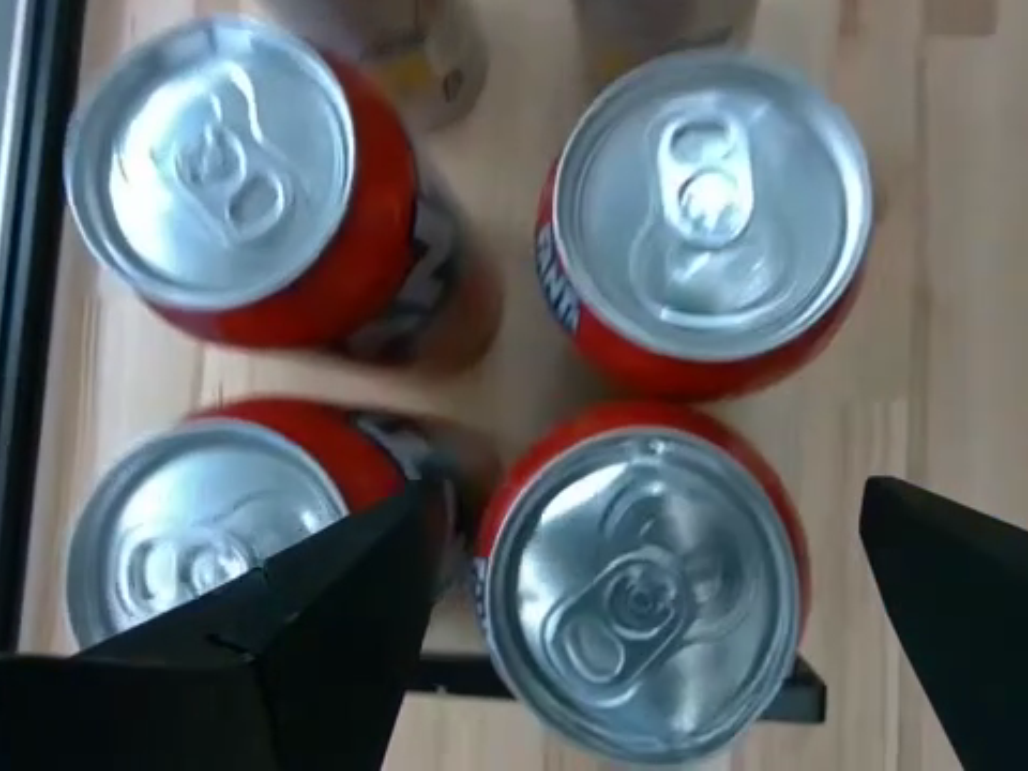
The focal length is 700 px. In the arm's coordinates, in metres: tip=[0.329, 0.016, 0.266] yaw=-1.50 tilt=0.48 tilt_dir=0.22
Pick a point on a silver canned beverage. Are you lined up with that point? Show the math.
Silver canned beverage: pixel (414, 39)
Spot straight below the gripper: (661, 511)
Gap right in the image ≈ -0.068 m
Gap up in the image ≈ 0.130 m
Image right, in the arm's axes = (cos(yaw), sin(yaw)) = (cos(-1.50), sin(-1.50)) = (0.071, -0.997)
Image up, in the arm's axes = (-sin(yaw), cos(yaw)) = (0.997, 0.071)
Move = gap right × image right + gap up × image up = -0.068 × (0.071, -0.997) + 0.130 × (0.997, 0.071) = (0.125, 0.077) m
New position = tip + move = (0.329, 0.016) + (0.125, 0.077) = (0.454, 0.093) m
Distance to move = √(0.125² + 0.077²) = 0.147 m
Lined up (within 0.02 m)? 0.147 ≥ 0.02, so no
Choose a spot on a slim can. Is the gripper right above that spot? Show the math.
Slim can: pixel (266, 213)
Spot straight below the gripper: (661, 511)
Gap right in the image ≈ -0.068 m
Gap up in the image ≈ 0.052 m
Image right, in the arm's axes = (cos(yaw), sin(yaw)) = (cos(-1.50), sin(-1.50)) = (0.071, -0.997)
Image up, in the arm's axes = (-sin(yaw), cos(yaw)) = (0.997, 0.071)
Move = gap right × image right + gap up × image up = -0.068 × (0.071, -0.997) + 0.052 × (0.997, 0.071) = (0.047, 0.071) m
New position = tip + move = (0.329, 0.016) + (0.047, 0.071) = (0.376, 0.087) m
Distance to move = √(0.047² + 0.071²) = 0.085 m
Lined up (within 0.02 m)? 0.085 ≥ 0.02, so no
